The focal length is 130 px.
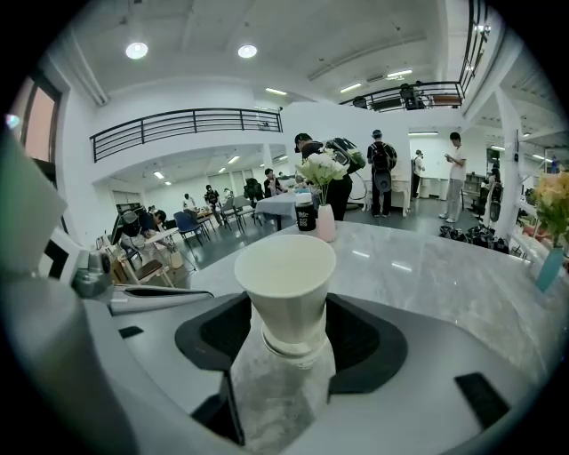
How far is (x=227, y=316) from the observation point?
0.066 meters

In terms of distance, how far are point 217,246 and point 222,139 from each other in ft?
10.256

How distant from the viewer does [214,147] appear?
3.277 metres

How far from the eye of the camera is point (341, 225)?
1.868 ft

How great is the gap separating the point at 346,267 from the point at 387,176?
271.4cm

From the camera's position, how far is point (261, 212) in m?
1.761

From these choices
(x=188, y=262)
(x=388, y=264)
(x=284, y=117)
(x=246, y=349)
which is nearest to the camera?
(x=246, y=349)

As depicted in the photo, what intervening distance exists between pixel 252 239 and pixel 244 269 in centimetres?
252.4

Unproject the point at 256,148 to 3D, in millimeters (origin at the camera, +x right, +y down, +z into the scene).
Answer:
(-1125, -2925, 4336)

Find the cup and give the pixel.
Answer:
[286,285]

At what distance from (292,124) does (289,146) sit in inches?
29.44

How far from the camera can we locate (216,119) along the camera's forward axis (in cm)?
301.5

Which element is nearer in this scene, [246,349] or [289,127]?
[246,349]

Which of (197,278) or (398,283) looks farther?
(197,278)

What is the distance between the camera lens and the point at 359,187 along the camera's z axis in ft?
10.319

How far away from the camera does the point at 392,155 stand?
79.72 inches

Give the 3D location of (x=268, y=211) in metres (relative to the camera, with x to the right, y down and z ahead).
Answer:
(-0.224, -0.215, 1.582)

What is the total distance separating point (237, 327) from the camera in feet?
0.241
